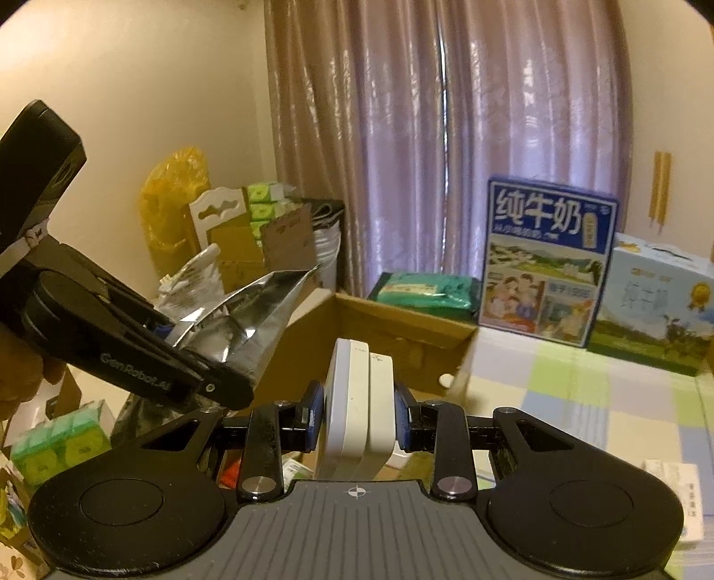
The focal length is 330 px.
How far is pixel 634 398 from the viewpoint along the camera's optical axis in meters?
0.384

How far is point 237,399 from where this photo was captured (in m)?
0.181

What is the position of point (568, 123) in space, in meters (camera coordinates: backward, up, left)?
(-1.004, 0.759, -0.872)

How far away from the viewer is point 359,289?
1813 millimetres

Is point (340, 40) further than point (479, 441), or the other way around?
point (340, 40)

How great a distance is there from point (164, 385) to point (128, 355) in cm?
2.3

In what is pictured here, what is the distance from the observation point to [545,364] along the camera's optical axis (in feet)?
1.613

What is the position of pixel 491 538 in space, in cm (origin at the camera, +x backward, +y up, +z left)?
(-4.2, -3.8, -2.2)

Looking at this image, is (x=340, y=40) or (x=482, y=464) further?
(x=340, y=40)

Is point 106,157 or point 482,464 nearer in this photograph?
point 482,464

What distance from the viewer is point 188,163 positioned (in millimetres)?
1263

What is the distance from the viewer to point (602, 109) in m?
0.879

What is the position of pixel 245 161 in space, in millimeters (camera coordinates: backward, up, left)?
(-1732, 855, 641)

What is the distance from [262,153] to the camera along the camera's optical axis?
1802mm

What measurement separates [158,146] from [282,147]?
0.730 meters

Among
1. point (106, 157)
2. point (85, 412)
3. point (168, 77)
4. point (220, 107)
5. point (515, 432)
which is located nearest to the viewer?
point (515, 432)

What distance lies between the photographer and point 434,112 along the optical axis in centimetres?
126.2

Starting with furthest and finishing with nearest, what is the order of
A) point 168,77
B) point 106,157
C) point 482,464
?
point 168,77, point 106,157, point 482,464

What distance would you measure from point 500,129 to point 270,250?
1.081 m

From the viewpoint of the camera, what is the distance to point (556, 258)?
1.552 ft

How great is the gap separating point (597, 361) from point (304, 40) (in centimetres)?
191.2

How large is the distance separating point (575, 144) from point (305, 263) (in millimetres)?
1284

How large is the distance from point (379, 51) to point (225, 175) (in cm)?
104.0
